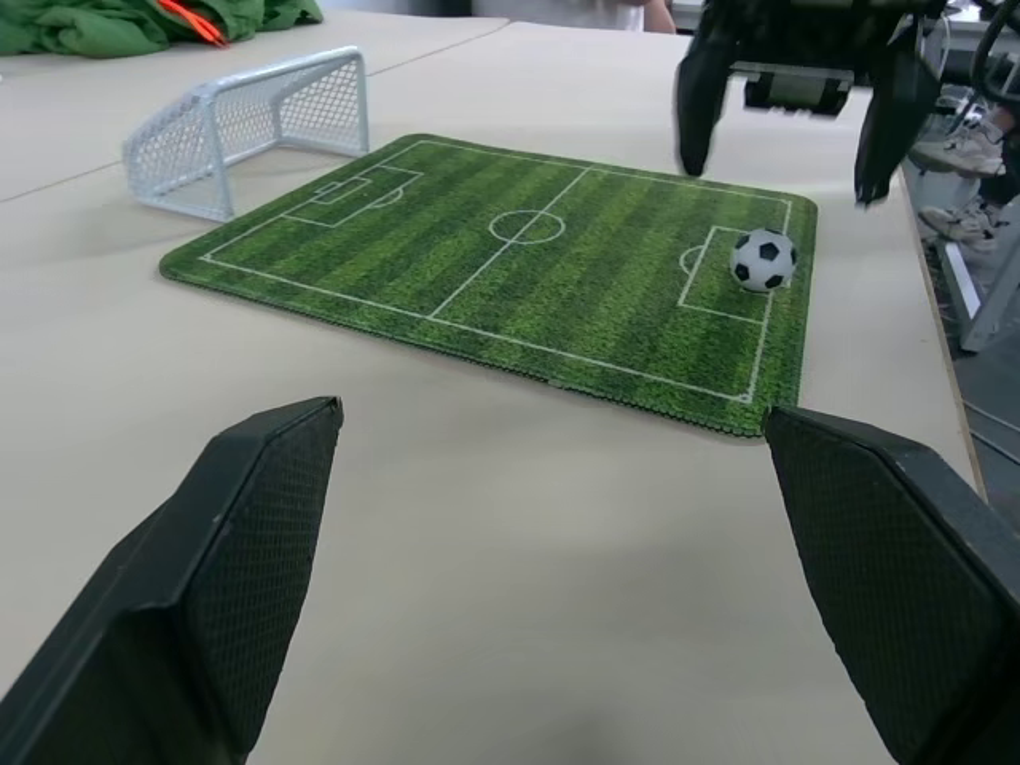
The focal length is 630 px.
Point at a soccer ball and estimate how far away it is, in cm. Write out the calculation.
Position in the image: (762, 262)
Edge pixels: (753, 291), (773, 231)
Apparent span = √((773 − 753)² + (291 − 231)²) = 63 px
Actual span ≈ 2.2 cm
Depth = focal length × actual span ÷ apparent span = 630 × 2.2 ÷ 63 = 22.0 cm
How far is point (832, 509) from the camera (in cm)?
8.2
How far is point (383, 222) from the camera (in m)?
0.28
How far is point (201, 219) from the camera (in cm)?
28.1
